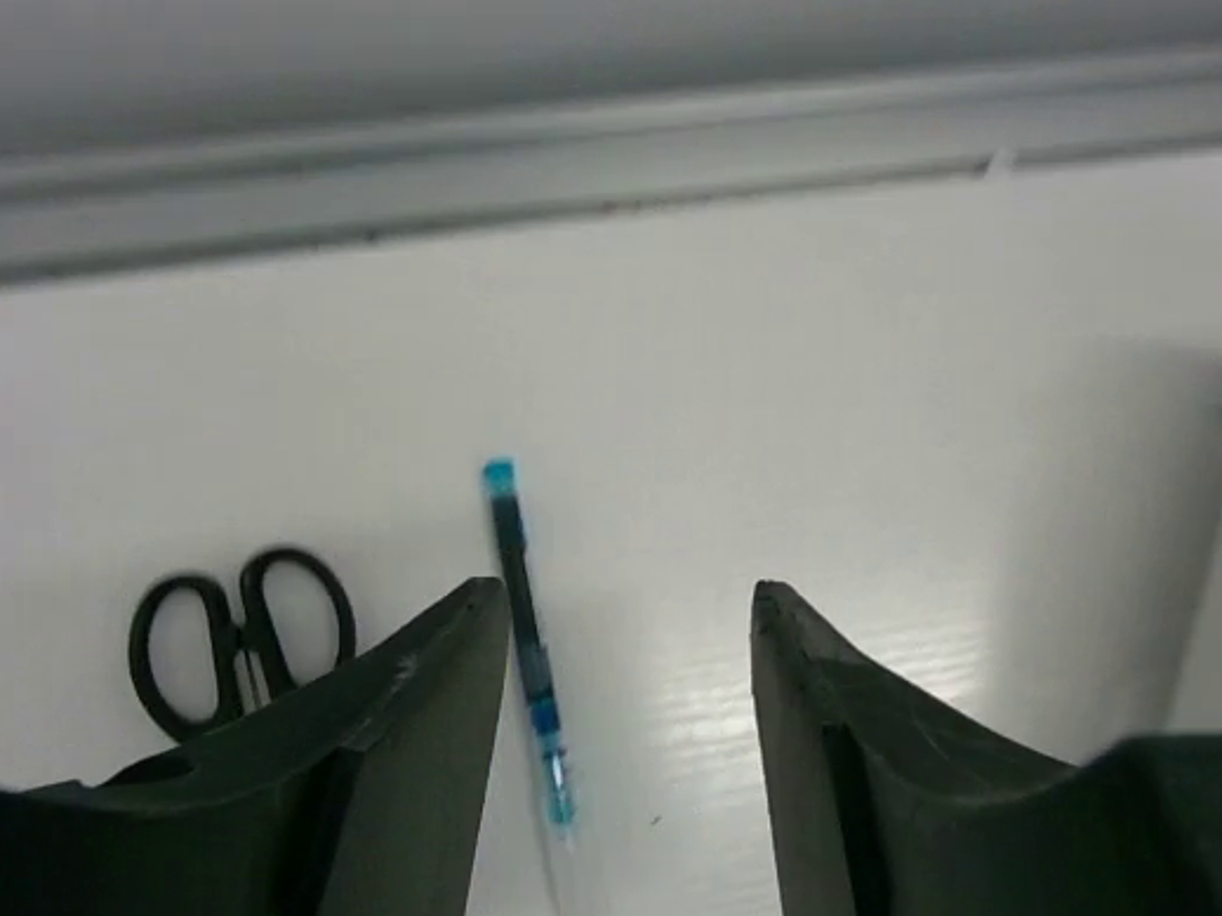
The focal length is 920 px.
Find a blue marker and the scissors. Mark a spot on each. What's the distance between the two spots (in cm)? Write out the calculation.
Blue marker: pixel (552, 775), depth: about 27.2 cm
Scissors: pixel (234, 636), depth: about 26.7 cm
Difference across the image: about 10.1 cm
Depth difference = 27.2 - 26.7 = 0.5 cm
Distance = sqrt(difference across the image^2 + depth difference^2) = sqrt(10.1^2 + 0.5^2) = 10.1 cm
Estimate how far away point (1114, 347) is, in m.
0.316
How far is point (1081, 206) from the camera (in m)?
0.325
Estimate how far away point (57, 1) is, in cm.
27.6
